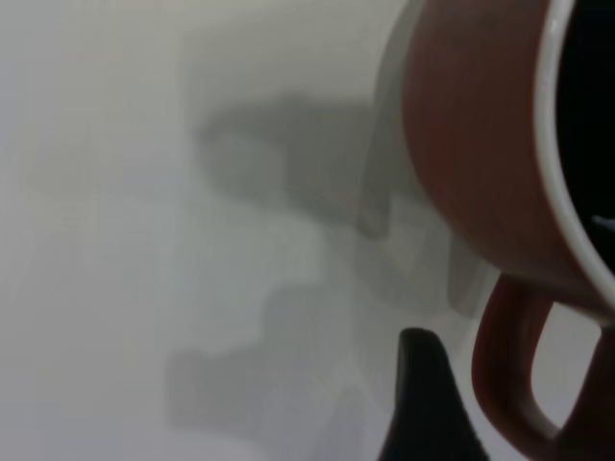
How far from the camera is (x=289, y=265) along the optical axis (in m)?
0.189

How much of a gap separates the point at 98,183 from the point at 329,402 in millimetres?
104

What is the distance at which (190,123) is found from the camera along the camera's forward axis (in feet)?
0.597

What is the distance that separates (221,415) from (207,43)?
0.397 feet

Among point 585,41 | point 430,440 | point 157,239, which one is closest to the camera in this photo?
point 430,440

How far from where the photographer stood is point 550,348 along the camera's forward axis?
19.2 cm

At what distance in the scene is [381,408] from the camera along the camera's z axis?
198 mm

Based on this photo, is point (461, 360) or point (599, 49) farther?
point (461, 360)

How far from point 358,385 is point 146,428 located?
0.074 meters

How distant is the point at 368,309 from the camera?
0.628 ft

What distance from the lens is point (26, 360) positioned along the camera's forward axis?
0.660ft

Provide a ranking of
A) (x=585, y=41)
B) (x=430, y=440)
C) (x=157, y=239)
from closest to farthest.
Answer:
(x=430, y=440)
(x=585, y=41)
(x=157, y=239)

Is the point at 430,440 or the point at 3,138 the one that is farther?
the point at 3,138

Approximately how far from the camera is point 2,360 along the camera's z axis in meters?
0.201

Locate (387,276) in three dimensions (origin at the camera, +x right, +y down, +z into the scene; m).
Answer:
(0.024, 0.012, 0.189)

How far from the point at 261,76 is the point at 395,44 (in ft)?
0.134

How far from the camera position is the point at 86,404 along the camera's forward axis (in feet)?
0.668

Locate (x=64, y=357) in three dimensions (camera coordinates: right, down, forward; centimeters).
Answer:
(-8.4, 4.1, 20.0)

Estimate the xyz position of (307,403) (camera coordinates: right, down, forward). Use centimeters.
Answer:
(-0.2, 5.6, 19.9)

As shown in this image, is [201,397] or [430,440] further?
[201,397]

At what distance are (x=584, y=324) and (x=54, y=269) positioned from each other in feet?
0.566

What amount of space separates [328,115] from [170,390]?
0.105m

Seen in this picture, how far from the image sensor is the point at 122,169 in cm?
18.6
